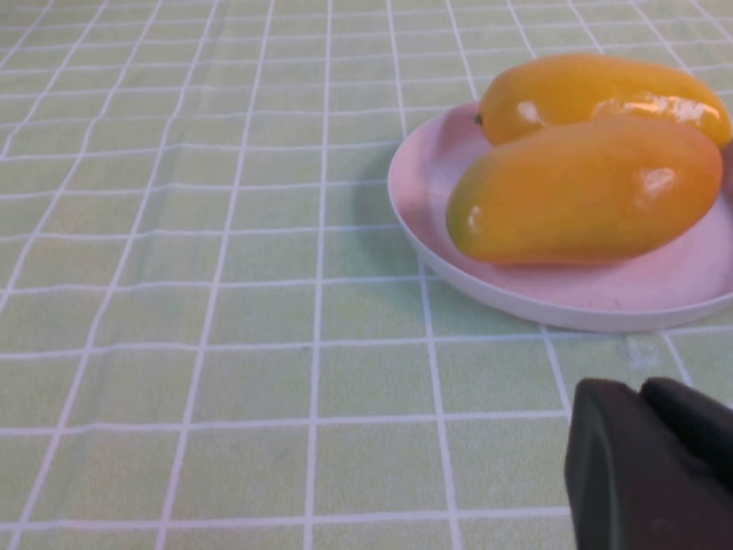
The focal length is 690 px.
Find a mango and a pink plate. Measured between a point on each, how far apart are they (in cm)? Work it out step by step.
Mango: pixel (604, 189), depth ≈ 27.3 cm
Pink plate: pixel (680, 283), depth ≈ 30.2 cm
Difference across the image ≈ 5.7 cm
Depth difference = 30.2 - 27.3 = 2.9 cm
Total distance = √(difference across the image² + depth difference²) = √(5.7² + 2.9²) = 6.4 cm
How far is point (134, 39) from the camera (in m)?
0.53
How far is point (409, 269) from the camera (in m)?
0.32
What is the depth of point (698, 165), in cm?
27.9
